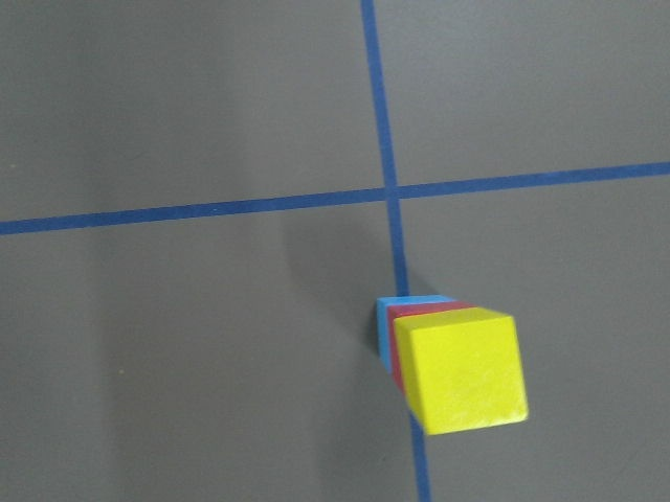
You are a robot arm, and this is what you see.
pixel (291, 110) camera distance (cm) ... 37.2
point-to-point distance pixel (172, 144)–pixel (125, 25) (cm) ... 9.8
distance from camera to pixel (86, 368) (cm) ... 36.9
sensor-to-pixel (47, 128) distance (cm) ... 36.8
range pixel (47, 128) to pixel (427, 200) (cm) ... 29.5
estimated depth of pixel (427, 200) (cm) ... 37.5
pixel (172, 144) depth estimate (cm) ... 37.0
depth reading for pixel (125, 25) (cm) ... 36.9
